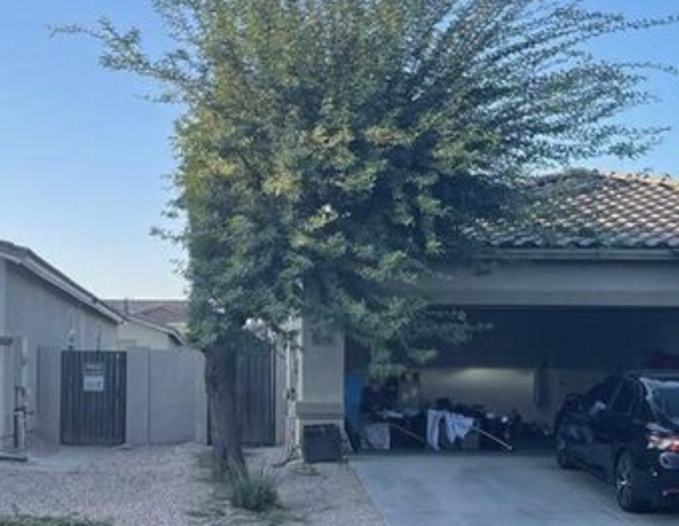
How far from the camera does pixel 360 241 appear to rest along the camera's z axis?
14931 mm

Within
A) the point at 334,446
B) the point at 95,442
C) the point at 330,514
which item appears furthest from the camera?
the point at 95,442

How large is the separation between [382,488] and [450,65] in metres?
5.23

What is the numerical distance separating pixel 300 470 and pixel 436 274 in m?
3.20

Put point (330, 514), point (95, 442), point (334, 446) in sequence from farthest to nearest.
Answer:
point (95, 442)
point (334, 446)
point (330, 514)

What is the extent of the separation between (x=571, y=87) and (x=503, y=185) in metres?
1.46

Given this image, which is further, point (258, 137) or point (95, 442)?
point (95, 442)

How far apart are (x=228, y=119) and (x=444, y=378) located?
1178cm

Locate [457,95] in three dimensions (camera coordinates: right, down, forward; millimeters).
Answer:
(1390, -1996, 15598)

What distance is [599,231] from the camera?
61.9 ft

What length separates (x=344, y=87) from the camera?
15.1 meters

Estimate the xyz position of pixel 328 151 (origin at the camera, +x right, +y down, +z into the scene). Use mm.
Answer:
(-125, -1255, 14647)

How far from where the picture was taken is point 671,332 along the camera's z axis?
21.3m

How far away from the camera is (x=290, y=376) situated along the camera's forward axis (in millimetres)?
21140

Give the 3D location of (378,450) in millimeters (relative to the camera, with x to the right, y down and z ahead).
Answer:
(573, 2787, 19512)

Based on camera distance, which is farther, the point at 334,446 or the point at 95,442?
the point at 95,442

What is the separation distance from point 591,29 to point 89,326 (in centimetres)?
2222

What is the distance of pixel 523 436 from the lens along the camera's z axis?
23.0 m

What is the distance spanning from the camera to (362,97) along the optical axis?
14903 millimetres

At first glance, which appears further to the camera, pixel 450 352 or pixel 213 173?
pixel 450 352

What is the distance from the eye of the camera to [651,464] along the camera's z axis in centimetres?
1419

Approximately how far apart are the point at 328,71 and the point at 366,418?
7.48 metres

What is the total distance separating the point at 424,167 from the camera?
15403 millimetres
